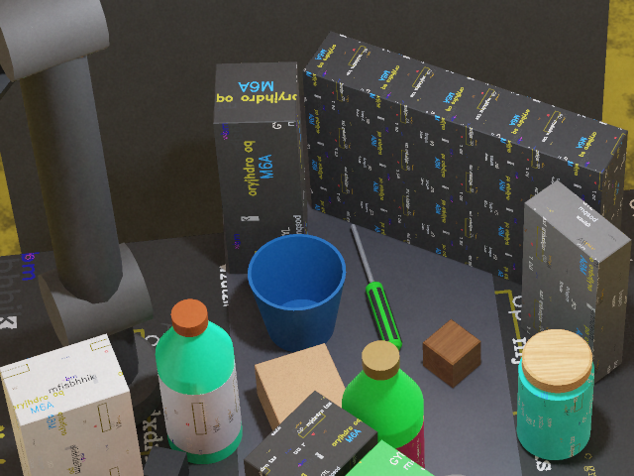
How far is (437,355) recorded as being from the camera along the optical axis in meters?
2.239

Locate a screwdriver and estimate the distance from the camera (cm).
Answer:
(378, 302), 230.0 cm

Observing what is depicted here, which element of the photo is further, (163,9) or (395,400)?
(163,9)

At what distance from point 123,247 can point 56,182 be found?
15.5 centimetres

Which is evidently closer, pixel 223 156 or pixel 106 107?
pixel 223 156

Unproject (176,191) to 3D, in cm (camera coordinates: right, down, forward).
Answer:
(-15.3, -5.0, 278.1)

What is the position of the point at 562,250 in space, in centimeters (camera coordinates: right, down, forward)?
(20.8, 1.0, 215.6)

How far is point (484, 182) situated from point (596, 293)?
0.161 m

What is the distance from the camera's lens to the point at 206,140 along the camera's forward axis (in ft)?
8.932

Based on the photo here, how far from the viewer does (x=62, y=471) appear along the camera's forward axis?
2114 mm

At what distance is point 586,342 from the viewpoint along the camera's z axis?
87.03 inches

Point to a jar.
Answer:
[555,395]

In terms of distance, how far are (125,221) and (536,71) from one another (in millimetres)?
485

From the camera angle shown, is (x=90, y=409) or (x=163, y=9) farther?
(x=163, y=9)

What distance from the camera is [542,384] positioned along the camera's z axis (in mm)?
2121

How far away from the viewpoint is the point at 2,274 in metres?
2.362

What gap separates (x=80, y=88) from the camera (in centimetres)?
195.1

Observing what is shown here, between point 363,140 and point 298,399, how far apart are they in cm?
24.8

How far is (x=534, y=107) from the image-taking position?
221.1cm
